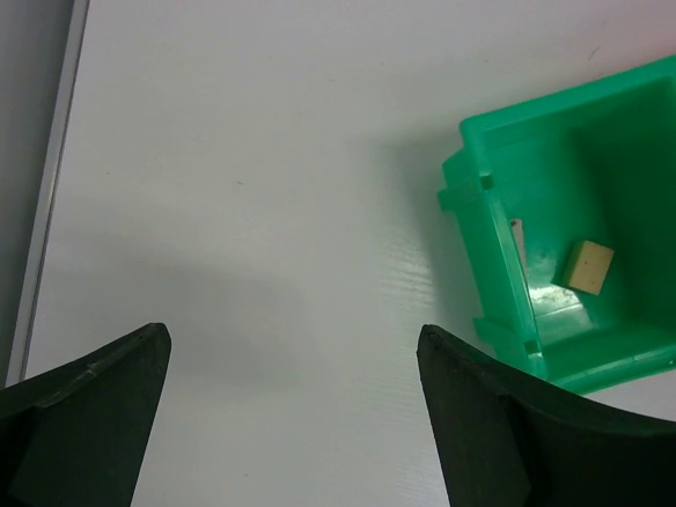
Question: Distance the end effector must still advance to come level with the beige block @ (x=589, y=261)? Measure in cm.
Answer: 11.2 cm

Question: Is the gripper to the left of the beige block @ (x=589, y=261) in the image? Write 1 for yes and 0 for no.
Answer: 1

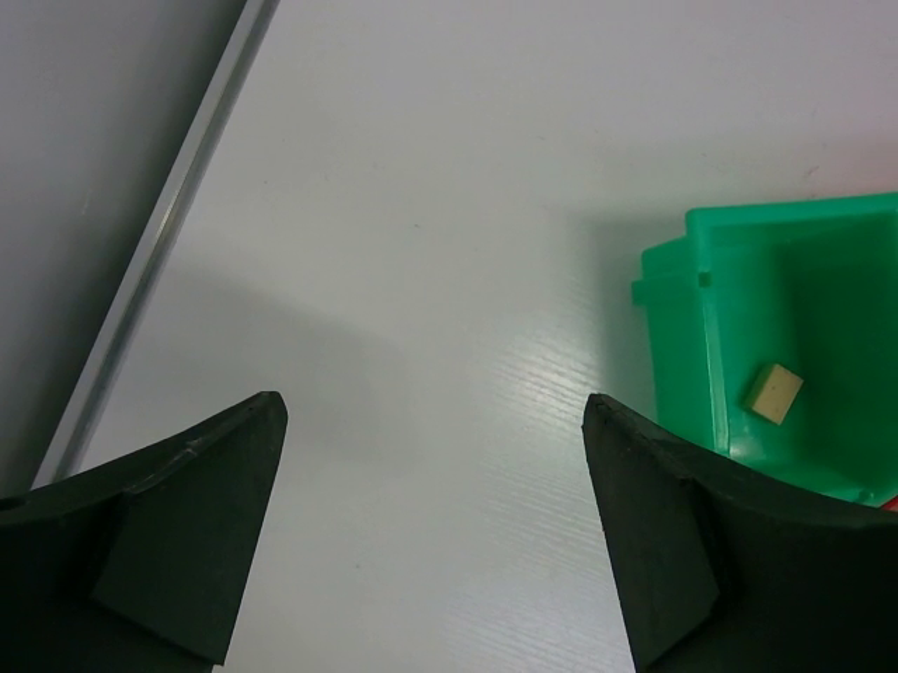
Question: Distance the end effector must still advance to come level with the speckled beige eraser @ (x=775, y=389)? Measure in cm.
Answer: 10.1 cm

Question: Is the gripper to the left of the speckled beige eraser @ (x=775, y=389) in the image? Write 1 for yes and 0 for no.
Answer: 1

